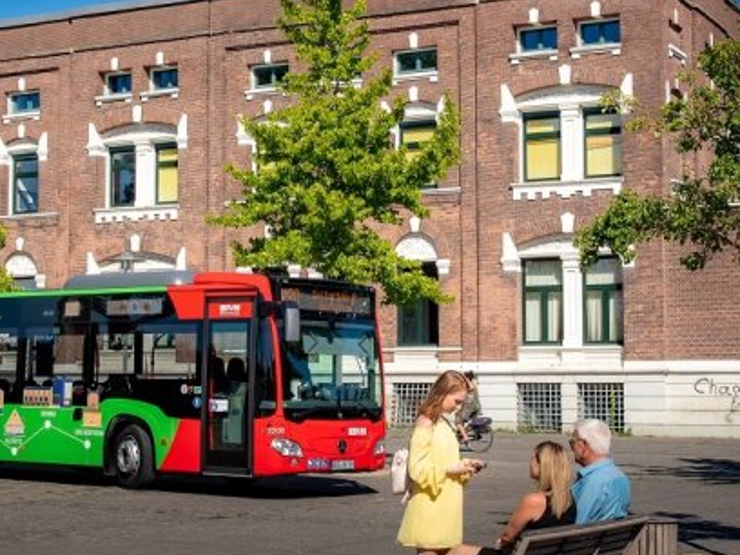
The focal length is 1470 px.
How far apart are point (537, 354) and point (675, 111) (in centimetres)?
2222

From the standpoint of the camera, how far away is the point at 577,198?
35445mm

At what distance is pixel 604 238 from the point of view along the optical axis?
15026 millimetres

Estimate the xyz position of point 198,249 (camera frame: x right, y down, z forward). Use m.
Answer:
(-4.64, -0.76, 39.60)

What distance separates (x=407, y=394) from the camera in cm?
3736

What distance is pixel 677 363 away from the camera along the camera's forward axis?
34681mm

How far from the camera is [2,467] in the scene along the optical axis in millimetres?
25939

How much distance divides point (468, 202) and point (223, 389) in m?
17.2

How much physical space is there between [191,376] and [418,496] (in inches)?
481

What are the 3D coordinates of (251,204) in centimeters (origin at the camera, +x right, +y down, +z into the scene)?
(-237, -146, 2911)

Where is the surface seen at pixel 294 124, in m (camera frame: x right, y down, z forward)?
(-1.46, -2.98, 28.41)

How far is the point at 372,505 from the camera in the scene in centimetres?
1938

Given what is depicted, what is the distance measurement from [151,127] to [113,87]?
89.9 inches

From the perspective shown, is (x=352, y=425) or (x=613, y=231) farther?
(x=352, y=425)

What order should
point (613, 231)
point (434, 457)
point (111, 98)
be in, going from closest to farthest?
point (434, 457) < point (613, 231) < point (111, 98)

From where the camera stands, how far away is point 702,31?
125 feet

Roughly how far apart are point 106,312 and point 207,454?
115 inches

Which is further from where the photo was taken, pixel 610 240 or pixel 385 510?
pixel 385 510

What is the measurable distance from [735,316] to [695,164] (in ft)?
12.1

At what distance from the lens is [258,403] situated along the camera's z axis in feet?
65.5

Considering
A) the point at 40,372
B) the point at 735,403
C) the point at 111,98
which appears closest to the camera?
the point at 40,372

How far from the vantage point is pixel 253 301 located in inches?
799

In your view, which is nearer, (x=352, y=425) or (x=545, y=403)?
(x=352, y=425)
